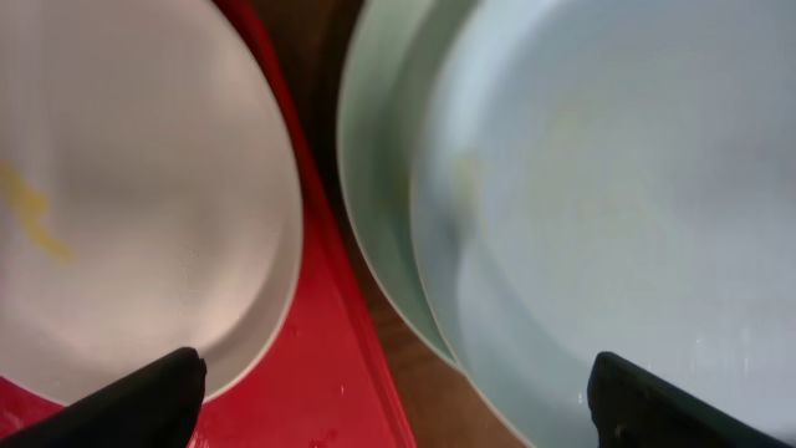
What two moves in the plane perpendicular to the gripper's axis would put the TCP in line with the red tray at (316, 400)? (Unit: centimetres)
3.4cm left and 7.3cm down.
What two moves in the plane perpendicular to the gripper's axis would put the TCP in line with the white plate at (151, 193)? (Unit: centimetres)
10.1cm left and 1.3cm up.
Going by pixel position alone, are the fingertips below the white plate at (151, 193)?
Yes.
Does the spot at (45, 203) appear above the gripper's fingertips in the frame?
Yes.
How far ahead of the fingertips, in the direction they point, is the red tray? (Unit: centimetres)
5.6cm.
